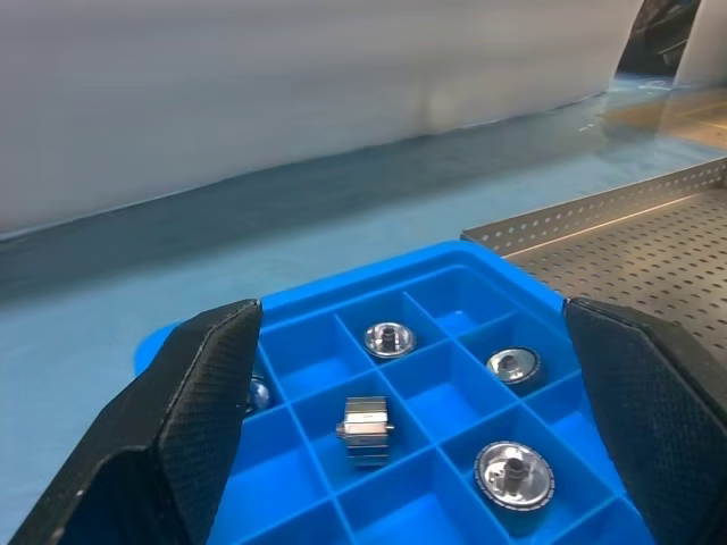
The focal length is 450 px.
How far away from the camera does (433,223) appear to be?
1.590 ft

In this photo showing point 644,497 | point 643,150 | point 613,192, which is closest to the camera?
point 644,497

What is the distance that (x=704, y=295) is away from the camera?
355mm

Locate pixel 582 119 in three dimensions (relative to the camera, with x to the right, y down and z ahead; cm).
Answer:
(39.4, -27.7, 79.5)

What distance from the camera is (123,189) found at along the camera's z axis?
0.53 meters

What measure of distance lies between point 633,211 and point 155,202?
1.846 ft

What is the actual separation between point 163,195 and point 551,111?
0.70m

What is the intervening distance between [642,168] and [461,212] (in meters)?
0.29

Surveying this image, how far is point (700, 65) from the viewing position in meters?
0.94

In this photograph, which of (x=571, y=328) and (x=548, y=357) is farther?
(x=548, y=357)

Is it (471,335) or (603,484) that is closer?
(603,484)

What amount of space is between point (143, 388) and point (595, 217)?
0.48 m

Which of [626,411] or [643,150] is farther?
[643,150]

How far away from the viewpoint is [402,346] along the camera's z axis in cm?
27.5

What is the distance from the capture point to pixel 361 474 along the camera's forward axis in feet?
0.74

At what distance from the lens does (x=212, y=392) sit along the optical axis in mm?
76

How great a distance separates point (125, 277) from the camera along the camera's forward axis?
0.42m

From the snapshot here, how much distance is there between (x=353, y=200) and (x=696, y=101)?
79.1 cm

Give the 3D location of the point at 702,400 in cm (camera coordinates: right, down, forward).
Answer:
(4.8, 1.8, 6.3)

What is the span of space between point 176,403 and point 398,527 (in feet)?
0.56

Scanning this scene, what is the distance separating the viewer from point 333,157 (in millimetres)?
669

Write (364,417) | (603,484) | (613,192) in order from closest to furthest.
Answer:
(603,484)
(364,417)
(613,192)

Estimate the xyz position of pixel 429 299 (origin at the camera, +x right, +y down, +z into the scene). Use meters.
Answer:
(0.047, 0.018, 0.315)
